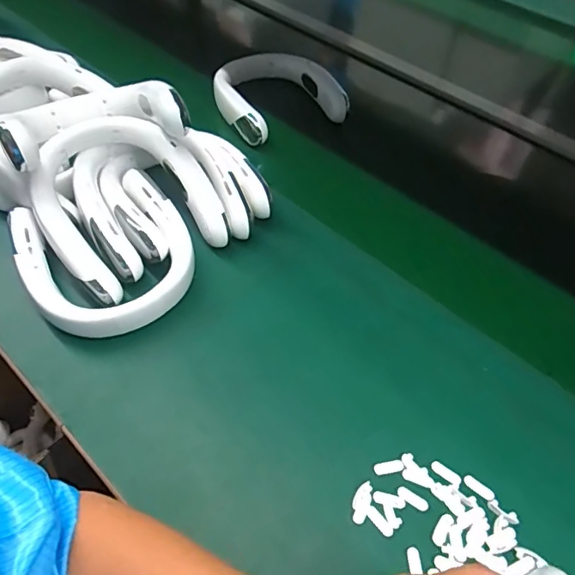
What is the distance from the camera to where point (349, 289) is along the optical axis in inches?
22.41

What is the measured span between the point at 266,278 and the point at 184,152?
7.44 inches

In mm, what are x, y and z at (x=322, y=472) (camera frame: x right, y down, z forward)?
(33, 174, 454)

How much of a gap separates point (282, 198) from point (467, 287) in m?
0.280

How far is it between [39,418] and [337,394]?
2.709ft

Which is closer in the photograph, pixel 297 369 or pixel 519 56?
pixel 297 369

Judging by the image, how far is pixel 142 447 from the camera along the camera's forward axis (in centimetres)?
45.8

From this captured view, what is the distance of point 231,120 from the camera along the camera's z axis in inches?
30.11

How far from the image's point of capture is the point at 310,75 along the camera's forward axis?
33.41 inches

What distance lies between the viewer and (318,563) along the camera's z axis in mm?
406

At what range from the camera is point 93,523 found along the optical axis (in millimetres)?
348

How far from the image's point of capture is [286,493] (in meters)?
0.441

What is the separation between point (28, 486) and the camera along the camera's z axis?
0.992ft

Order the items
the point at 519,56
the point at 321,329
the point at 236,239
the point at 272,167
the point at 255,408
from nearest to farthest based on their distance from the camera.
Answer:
the point at 255,408 < the point at 321,329 < the point at 236,239 < the point at 272,167 < the point at 519,56

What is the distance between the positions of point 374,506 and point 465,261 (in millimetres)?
359

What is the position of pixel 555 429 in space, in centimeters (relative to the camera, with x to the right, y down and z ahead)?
(26.7, 14.1, 48.0)

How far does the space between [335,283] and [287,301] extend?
0.202 feet

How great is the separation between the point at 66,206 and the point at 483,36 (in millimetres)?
1520

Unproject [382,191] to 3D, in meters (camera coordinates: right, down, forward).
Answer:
(0.136, -0.137, 0.692)

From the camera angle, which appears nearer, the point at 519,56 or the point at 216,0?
the point at 519,56

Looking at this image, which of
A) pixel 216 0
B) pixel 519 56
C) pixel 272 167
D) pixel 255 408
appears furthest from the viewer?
pixel 216 0

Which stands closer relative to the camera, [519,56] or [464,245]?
[464,245]

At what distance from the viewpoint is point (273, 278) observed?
22.95 inches
